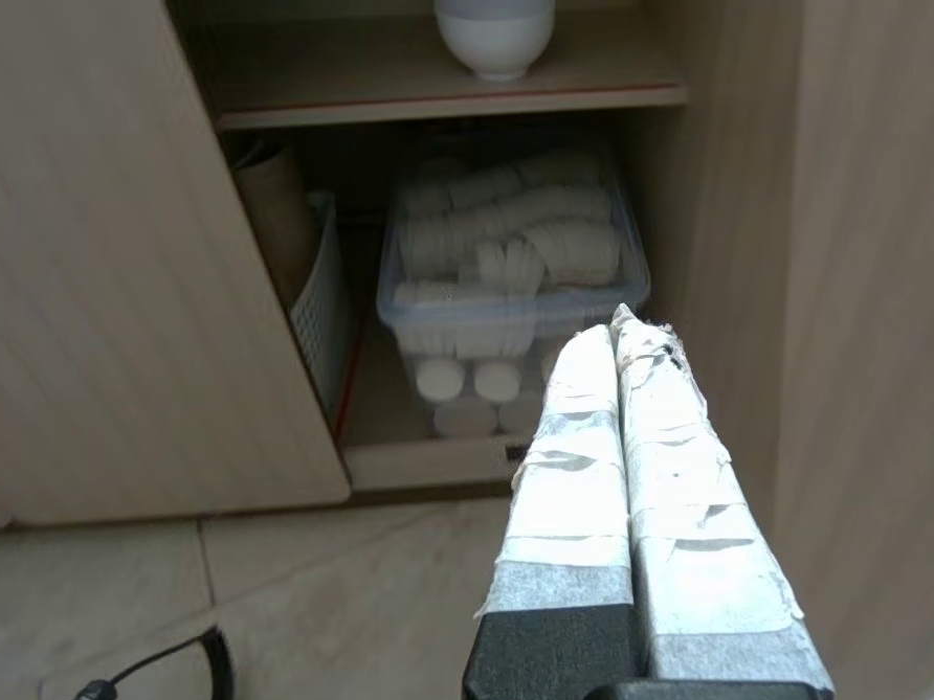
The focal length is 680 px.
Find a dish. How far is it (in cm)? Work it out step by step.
Location: (495, 38)
Opposite edges: (444, 40), (549, 40)
Size in pixels = 549 - 444 = 105 px
Real size ~ 9.7 cm
Distance from the camera = focal length * real size / size in pixels = 680 * 9.7 / 105 = 62.8 cm
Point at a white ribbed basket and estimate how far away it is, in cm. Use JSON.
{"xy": [325, 305], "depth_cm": 86.7}
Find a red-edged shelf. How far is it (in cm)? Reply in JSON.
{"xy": [452, 99], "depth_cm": 62.6}
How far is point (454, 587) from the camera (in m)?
0.82
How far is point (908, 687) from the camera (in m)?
0.38
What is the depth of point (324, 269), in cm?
85.3
